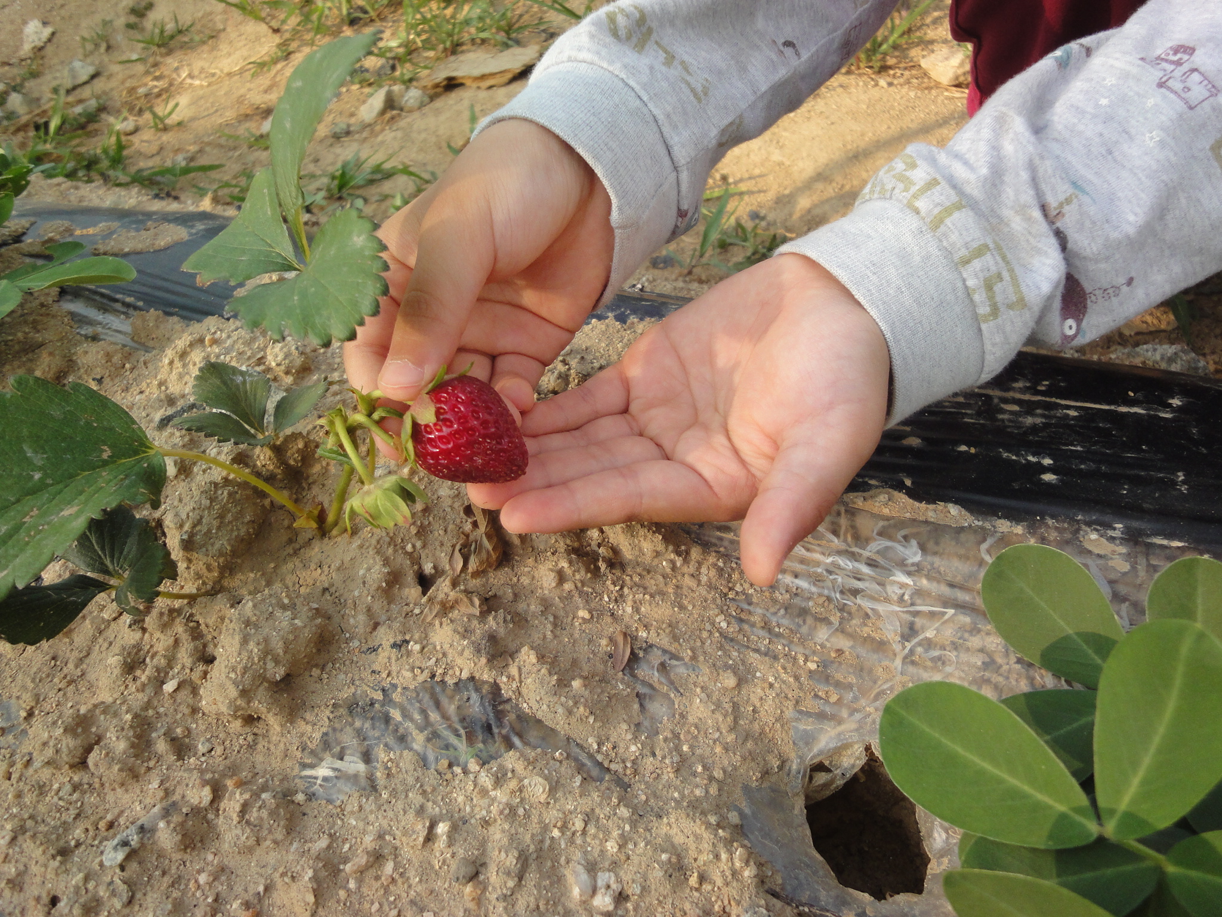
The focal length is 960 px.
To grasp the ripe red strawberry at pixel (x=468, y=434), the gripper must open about 3.2cm.
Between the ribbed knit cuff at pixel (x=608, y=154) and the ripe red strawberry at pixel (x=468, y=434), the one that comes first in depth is the ripe red strawberry.
